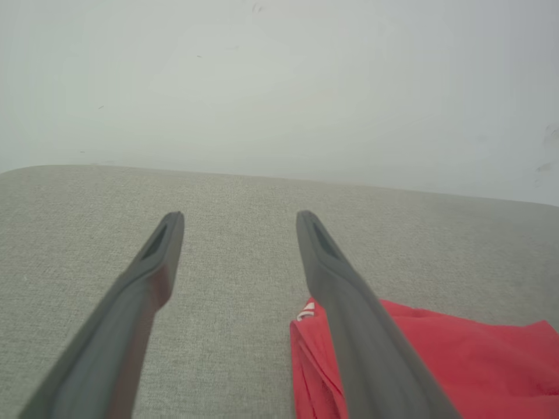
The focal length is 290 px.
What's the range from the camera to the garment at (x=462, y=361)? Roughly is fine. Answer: 21 cm
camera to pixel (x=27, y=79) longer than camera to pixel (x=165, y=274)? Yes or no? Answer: yes
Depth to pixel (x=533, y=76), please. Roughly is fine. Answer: 62 cm
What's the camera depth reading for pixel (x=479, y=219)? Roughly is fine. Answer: 45 cm
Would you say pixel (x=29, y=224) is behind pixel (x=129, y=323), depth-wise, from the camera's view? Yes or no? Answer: yes
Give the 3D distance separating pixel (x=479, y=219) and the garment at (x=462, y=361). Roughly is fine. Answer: 31 cm
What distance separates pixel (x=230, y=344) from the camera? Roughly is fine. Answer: 22 cm
